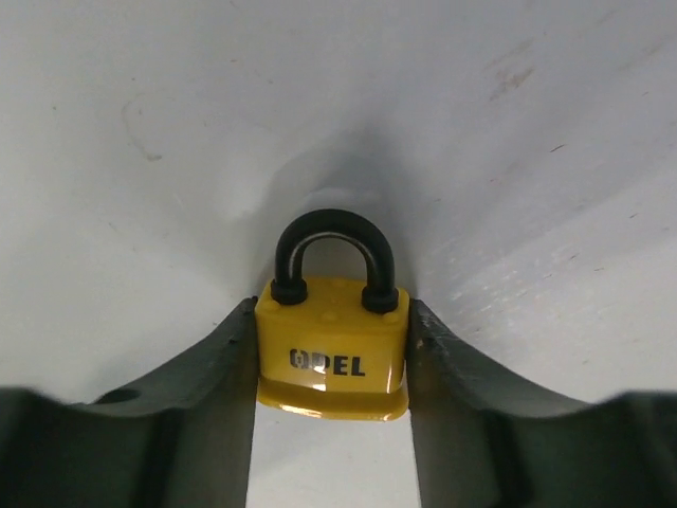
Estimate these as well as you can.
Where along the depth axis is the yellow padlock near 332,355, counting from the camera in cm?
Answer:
12.5
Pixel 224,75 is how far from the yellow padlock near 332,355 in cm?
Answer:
7.7
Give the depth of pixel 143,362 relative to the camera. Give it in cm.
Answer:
17.5
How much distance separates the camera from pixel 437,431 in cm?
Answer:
9.3
